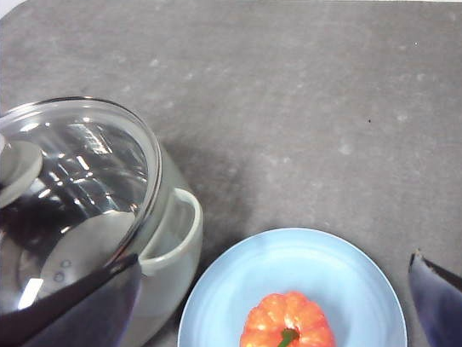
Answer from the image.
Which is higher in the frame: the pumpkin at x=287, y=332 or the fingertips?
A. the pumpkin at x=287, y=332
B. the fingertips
B
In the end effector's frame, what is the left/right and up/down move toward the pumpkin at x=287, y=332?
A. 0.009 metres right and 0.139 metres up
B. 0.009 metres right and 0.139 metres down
B
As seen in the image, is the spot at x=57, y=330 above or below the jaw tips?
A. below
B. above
A
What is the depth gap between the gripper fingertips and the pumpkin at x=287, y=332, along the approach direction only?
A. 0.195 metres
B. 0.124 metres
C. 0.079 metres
B
